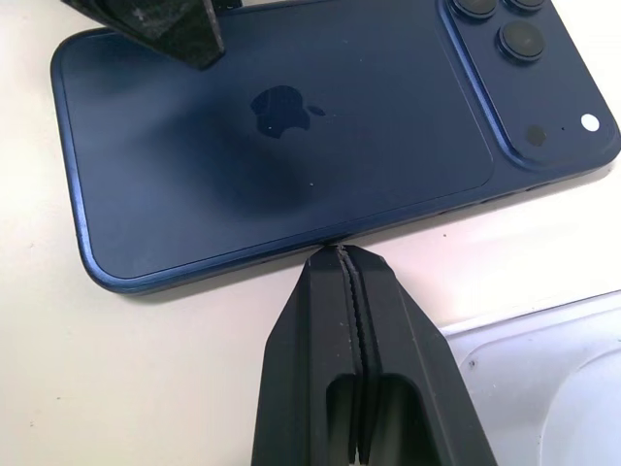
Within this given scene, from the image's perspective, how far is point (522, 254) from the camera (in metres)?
0.114

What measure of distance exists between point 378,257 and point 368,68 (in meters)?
0.056

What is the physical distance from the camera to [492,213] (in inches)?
4.56

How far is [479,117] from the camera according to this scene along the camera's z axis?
0.366ft

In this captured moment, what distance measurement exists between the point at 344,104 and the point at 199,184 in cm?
4.6

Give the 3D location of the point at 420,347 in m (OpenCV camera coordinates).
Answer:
(0.019, 0.019, 0.063)

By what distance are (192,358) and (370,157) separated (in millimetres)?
70

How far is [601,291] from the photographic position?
109 millimetres

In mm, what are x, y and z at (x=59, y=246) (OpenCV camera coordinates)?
(-64, 4, 99)

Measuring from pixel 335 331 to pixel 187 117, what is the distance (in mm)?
70

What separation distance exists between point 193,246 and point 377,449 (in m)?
0.062

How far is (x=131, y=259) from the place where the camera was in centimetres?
9.5

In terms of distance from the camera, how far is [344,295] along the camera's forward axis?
71 millimetres

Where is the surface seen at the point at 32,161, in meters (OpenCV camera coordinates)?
(-0.074, -0.019, 0.102)

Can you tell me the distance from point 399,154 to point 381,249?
0.088ft

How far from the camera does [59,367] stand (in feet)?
0.309

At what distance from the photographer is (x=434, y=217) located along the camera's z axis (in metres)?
0.109

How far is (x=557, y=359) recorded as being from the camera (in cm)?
9.6
